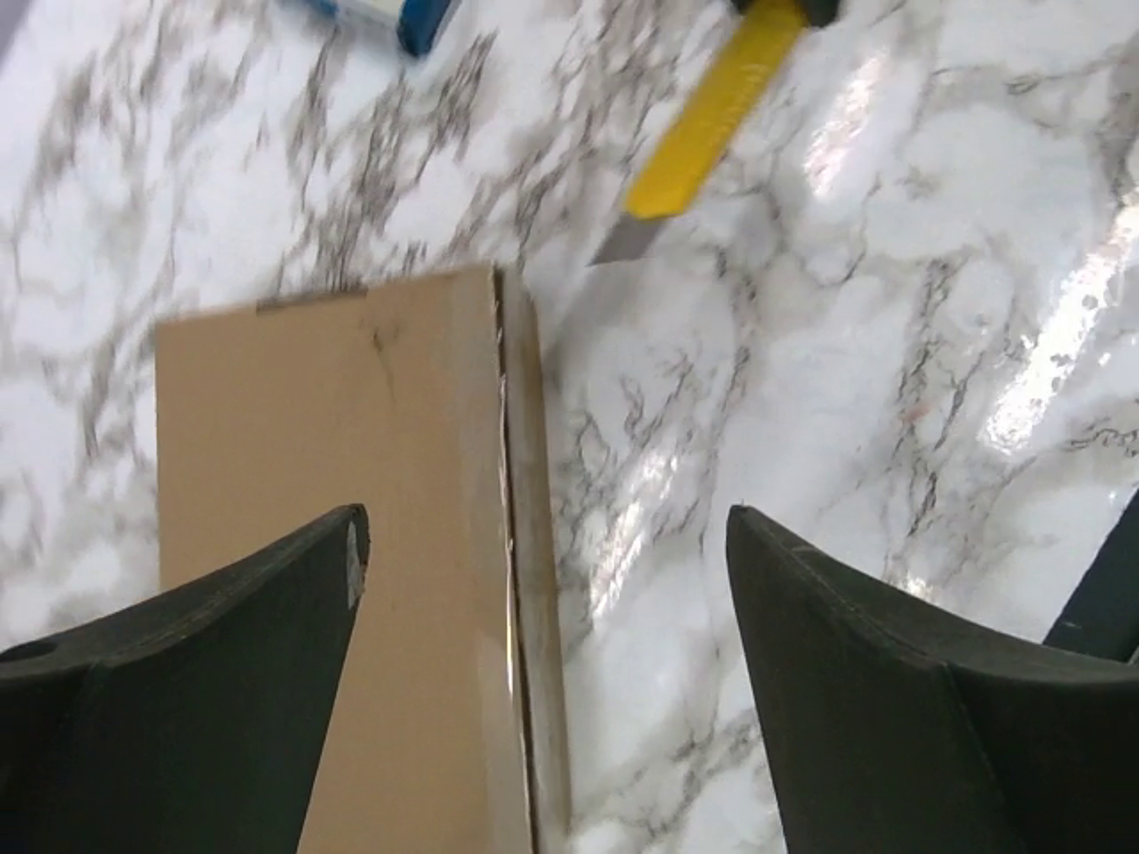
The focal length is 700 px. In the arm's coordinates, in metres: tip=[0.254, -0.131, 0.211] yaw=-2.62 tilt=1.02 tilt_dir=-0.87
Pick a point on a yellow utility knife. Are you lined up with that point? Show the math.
Yellow utility knife: at (689, 150)
Going straight down, the gripper lands at: (672, 521)
Offset right in the picture ≈ 0.026 m
Offset up in the picture ≈ 0.115 m
Picture right, in the arm's axes = (cos(yaw), sin(yaw)) = (cos(-2.62), sin(-2.62)) = (-0.867, -0.498)
Picture up, in the arm's axes = (-sin(yaw), cos(yaw)) = (0.498, -0.867)
Move = offset right · picture right + offset up · picture up = 0.026 · (-0.867, -0.498) + 0.115 · (0.498, -0.867) = (0.035, -0.113) m
Target = tip + move = (0.254, -0.131) + (0.035, -0.113) = (0.289, -0.244) m
Distance to move = √(0.035² + (-0.113)²) = 0.118 m
Lined up (within 0.02 m)? 0.118 ≥ 0.02, so no
